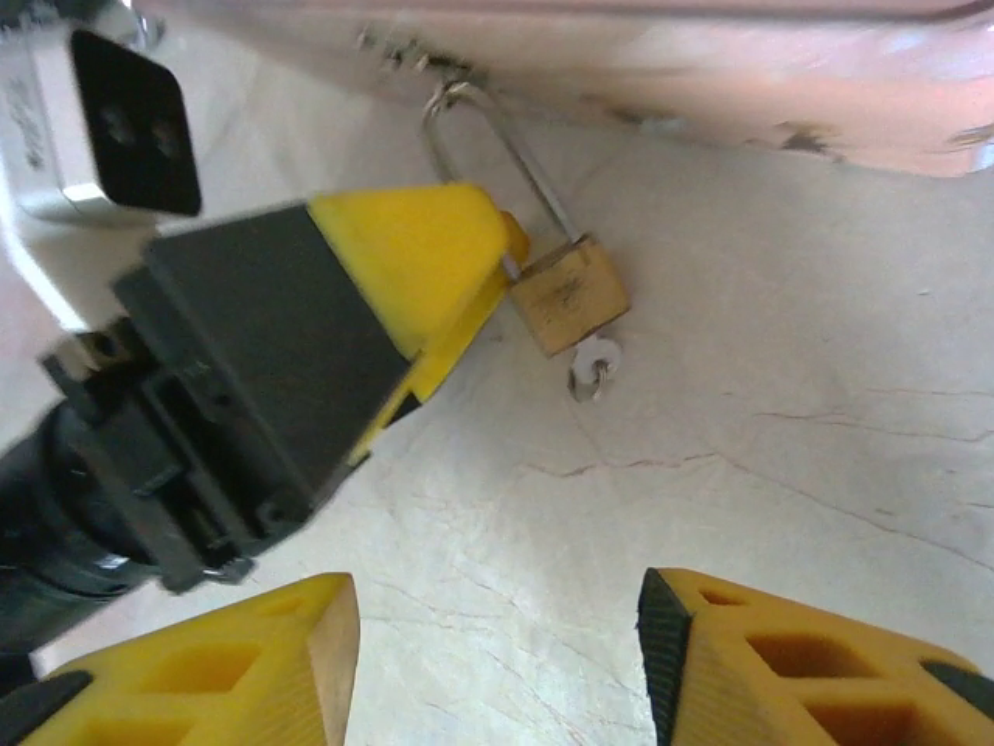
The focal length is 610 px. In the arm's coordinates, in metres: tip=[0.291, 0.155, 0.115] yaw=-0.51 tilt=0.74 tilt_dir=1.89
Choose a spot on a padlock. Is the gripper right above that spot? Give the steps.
Padlock: at (570, 294)
Spot straight below the gripper: (696, 496)
Error right in the image: about -0.031 m
Error up in the image: about 0.060 m
Image right, in the arm's axes = (cos(yaw), sin(yaw)) = (cos(-0.51), sin(-0.51)) = (0.873, -0.488)
Image up, in the arm's axes = (-sin(yaw), cos(yaw)) = (0.488, 0.873)
Move = error right * image right + error up * image up = -0.031 * (0.873, -0.488) + 0.060 * (0.488, 0.873) = (0.002, 0.068) m
Target = tip + move = (0.291, 0.155) + (0.002, 0.068) = (0.293, 0.223) m
Length of the move = sqrt(0.002^2 + 0.068^2) = 0.068 m
Lined up (within 0.02 m)? 0.068 >= 0.02, so no
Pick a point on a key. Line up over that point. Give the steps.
Key: at (594, 369)
Spot straight below the gripper: (696, 496)
Error right in the image: about -0.031 m
Error up in the image: about 0.037 m
Image right, in the arm's axes = (cos(yaw), sin(yaw)) = (cos(-0.51), sin(-0.51)) = (0.873, -0.488)
Image up, in the arm's axes = (-sin(yaw), cos(yaw)) = (0.488, 0.873)
Move = error right * image right + error up * image up = -0.031 * (0.873, -0.488) + 0.037 * (0.488, 0.873) = (-0.009, 0.047) m
Target = tip + move = (0.291, 0.155) + (-0.009, 0.047) = (0.282, 0.202) m
Length of the move = sqrt((-0.009)^2 + 0.047^2) = 0.048 m
Lined up before moving (within 0.02 m)? 0.048 >= 0.02, so no
